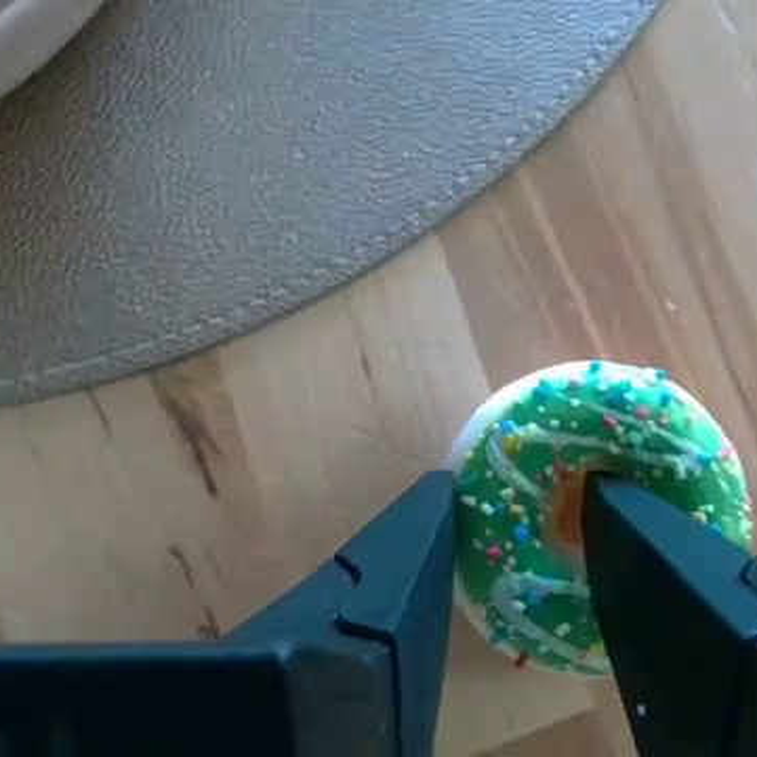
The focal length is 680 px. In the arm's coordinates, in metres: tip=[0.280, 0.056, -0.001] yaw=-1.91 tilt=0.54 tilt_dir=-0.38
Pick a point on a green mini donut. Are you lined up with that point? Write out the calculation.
Green mini donut: at (589, 417)
Where the gripper would land: (529, 498)
Gap right in the picture ≈ 0.008 m
Gap up in the picture ≈ 0.011 m
Picture right, in the arm's axes = (cos(yaw), sin(yaw)) = (cos(-1.91), sin(-1.91)) = (-0.333, -0.943)
Picture up, in the arm's axes = (-sin(yaw), cos(yaw)) = (0.943, -0.333)
Move = gap right × picture right + gap up × picture up = 0.008 × (-0.333, -0.943) + 0.011 × (0.943, -0.333) = (0.008, -0.011) m
Goal = tip + move = (0.280, 0.056) + (0.008, -0.011) = (0.288, 0.045) m
Distance to move = √(0.008² + (-0.011)²) = 0.014 m
Lined up (within 0.02 m)? 0.014 < 0.02, so yes
